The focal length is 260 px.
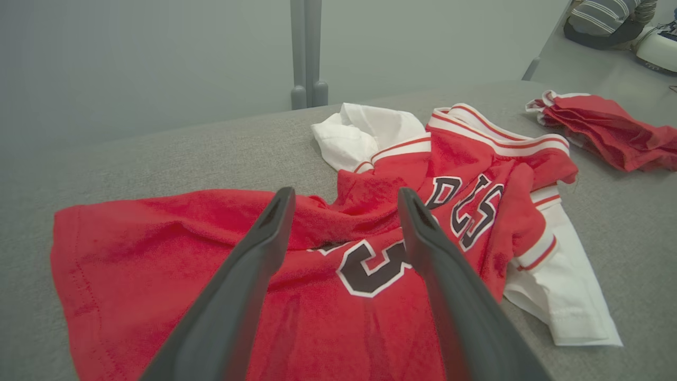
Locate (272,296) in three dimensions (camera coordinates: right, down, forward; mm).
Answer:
(-40, 66, 153)

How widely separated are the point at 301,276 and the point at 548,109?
0.33m

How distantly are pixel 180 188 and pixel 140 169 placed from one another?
4.3 centimetres

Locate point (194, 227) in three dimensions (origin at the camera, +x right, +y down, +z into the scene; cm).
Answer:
(-9.1, 2.6, 16.1)

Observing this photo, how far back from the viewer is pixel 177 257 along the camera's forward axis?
15.5cm

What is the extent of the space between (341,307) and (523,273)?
4.45 inches

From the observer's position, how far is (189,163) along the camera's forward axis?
0.704 feet

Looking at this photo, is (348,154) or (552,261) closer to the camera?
(552,261)

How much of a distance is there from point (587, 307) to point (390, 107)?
0.780 ft

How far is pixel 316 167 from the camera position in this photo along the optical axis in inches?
8.85

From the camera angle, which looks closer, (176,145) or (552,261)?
(552,261)

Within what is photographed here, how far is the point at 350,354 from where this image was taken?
5.42 inches

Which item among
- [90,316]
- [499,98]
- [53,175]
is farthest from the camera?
[499,98]

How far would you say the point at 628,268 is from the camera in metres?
0.19

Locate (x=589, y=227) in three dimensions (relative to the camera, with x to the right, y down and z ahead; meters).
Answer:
(0.212, 0.035, 0.213)

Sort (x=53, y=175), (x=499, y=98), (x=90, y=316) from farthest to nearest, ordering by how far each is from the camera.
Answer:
(x=499, y=98) → (x=53, y=175) → (x=90, y=316)

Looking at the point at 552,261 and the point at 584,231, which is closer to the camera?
the point at 552,261

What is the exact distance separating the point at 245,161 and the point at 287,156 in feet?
0.12

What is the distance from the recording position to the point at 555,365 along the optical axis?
0.479 feet

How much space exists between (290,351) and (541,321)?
15.7cm

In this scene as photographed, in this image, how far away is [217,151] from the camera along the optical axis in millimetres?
226

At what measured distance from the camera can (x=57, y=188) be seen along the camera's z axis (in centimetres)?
18.9

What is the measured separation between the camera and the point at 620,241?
209mm
